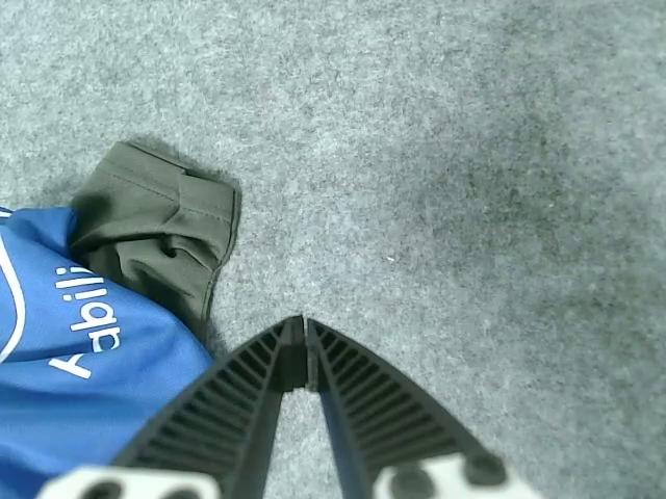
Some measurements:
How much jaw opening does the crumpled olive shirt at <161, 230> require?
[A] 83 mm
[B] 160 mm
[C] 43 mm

A

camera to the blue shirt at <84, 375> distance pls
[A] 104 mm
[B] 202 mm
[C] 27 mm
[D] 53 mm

B

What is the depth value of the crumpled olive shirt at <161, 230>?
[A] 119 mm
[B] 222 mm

B

